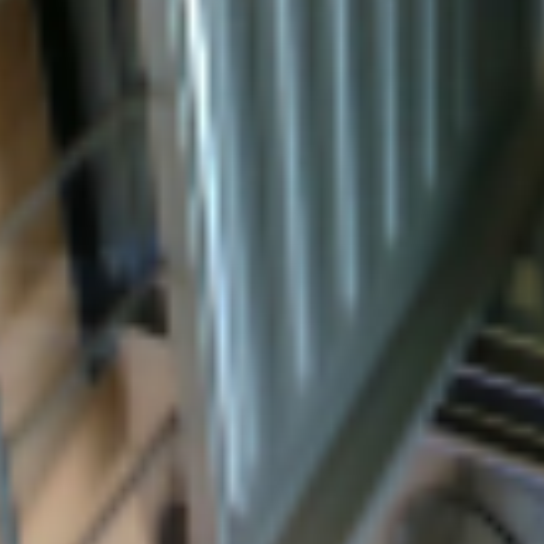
Quick one: point 252,93 or the ribbed baking sheet near 361,44, which is farther out from the camera?
ribbed baking sheet near 361,44
Now find how far point 529,84 is from the ribbed baking sheet near 361,44. I need it in cm. Digits only.
12
Based on this photo, what's the distance between point 380,479 and point 361,192, in cm? Digits only.
5
Find the distance between point 4,123 and point 370,459. I need it in cm. Digits only.
11
What's the depth to point 380,479, in cm? Digits only.
27
is point 420,44 further away than 18 cm from cam
Yes.
